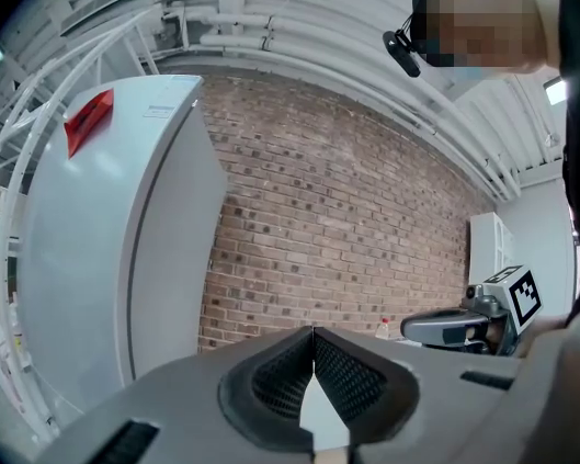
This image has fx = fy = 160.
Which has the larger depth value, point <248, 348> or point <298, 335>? Point <298, 335>
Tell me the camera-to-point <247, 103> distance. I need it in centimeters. ~96.8cm
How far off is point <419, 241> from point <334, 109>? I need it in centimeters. ~119.1cm
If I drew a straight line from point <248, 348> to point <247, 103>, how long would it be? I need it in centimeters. ~131.3cm
